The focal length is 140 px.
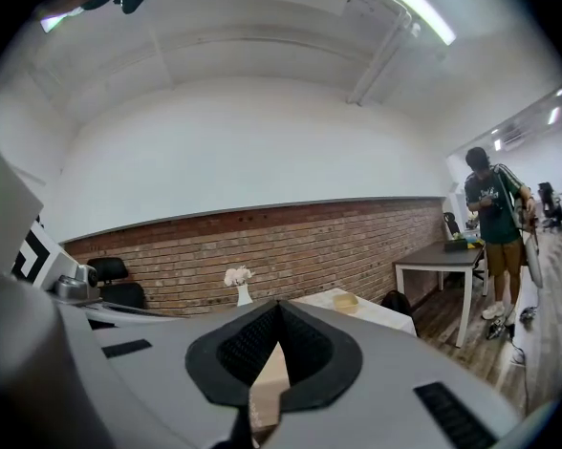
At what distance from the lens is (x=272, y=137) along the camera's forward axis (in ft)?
3.739

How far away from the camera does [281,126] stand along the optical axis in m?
1.183

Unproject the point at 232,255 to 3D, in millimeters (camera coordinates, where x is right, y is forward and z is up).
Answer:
(-362, 1037, -232)

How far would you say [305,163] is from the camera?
45.30 inches

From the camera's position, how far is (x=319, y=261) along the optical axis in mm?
1154

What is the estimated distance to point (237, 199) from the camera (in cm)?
98.5

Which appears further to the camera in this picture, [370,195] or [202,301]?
[370,195]

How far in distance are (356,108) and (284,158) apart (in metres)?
1.465

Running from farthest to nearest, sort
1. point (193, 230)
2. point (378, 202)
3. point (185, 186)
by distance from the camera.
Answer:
point (378, 202)
point (193, 230)
point (185, 186)

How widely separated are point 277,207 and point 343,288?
901mm

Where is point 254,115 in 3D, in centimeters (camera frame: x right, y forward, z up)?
(-23.8, 114.8, 101.1)

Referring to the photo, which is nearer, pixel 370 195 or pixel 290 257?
pixel 290 257

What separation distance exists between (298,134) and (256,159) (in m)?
0.489

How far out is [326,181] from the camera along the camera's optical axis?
3.799 ft

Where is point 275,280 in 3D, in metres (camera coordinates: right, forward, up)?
(-0.040, 1.059, -0.428)

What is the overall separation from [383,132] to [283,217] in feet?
5.969

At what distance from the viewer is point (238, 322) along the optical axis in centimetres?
7.3

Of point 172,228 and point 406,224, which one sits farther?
point 406,224

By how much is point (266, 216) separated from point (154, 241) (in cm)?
94.1

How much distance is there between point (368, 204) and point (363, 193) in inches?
9.02

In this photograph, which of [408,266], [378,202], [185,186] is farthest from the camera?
[378,202]

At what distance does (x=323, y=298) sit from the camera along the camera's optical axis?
0.836 m

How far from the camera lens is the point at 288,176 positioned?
109.6 cm
